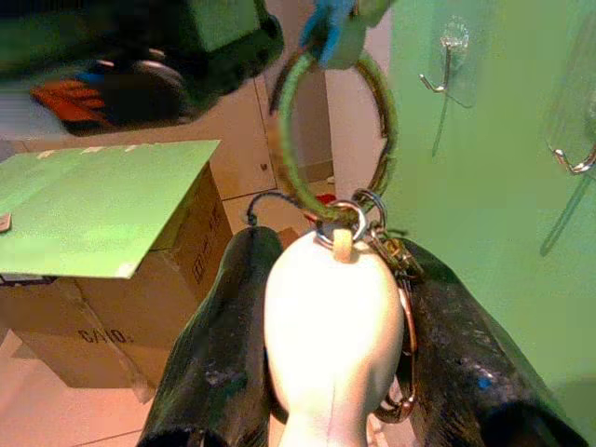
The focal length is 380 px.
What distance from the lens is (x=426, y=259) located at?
0.251 ft

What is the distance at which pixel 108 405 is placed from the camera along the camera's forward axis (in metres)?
0.835

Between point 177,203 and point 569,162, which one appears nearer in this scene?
point 569,162

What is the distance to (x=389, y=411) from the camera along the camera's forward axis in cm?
7.2

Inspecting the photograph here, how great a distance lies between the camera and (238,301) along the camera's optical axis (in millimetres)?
66

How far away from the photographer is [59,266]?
585 mm

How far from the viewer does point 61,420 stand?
827 mm

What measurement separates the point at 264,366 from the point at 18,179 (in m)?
1.025

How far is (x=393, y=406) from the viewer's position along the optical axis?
0.073 metres

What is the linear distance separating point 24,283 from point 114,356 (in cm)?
26.5

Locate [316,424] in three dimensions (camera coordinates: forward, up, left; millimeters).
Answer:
(58, -31, -3)

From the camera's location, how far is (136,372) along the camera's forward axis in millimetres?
814

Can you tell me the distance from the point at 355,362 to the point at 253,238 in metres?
0.035

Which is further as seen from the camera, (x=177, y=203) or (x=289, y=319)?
(x=177, y=203)

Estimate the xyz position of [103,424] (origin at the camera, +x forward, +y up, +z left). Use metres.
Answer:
(0.806, -0.438, 0.418)

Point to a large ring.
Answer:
[296,178]

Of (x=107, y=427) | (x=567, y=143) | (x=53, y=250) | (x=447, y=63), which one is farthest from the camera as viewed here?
(x=107, y=427)
